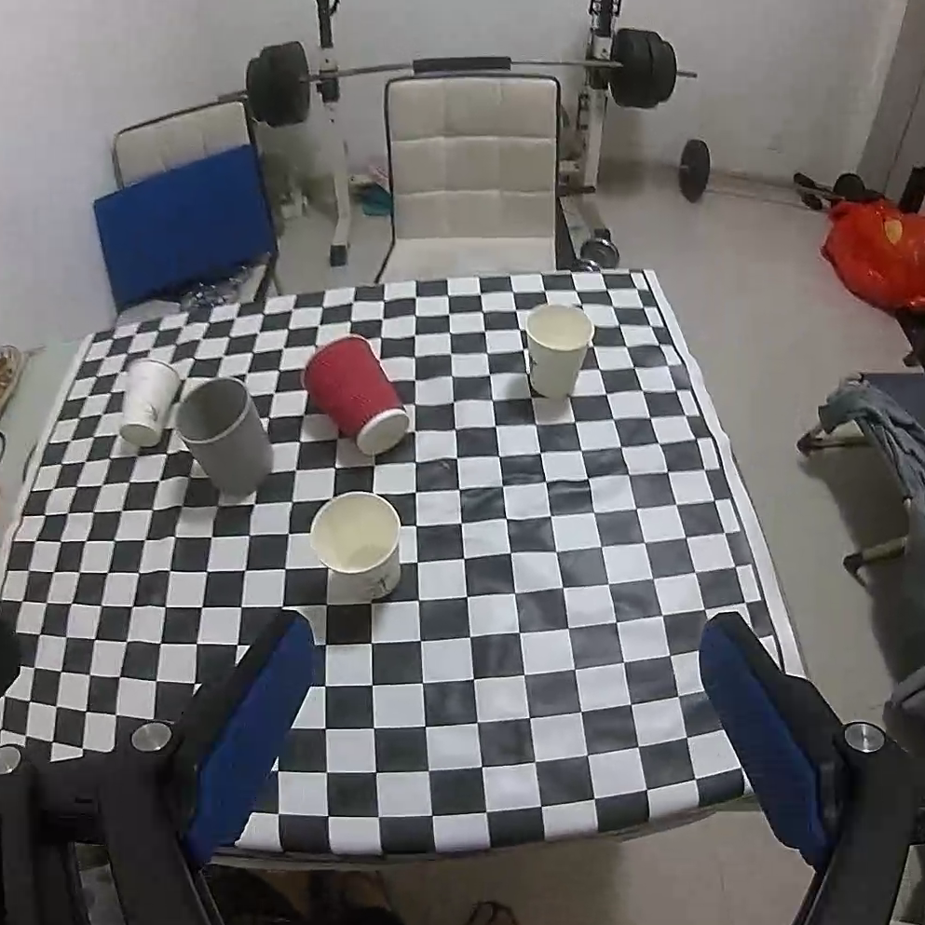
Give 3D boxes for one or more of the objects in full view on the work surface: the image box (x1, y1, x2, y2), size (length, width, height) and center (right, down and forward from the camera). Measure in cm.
1. white paper cup: [309, 492, 401, 603], [7.7, 7.0, 9.1], [-9.2, 8.3, 51.0] cm
2. gray cup: [177, 378, 273, 496], [9.1, 8.1, 10.4], [-25.4, -2.5, 58.8] cm
3. red paper cup: [303, 333, 410, 457], [11.1, 7.9, 8.7], [-11.6, -6.4, 61.9] cm
4. white paper cup: [525, 304, 594, 398], [6.5, 6.2, 9.0], [10.6, -12.2, 64.7] cm

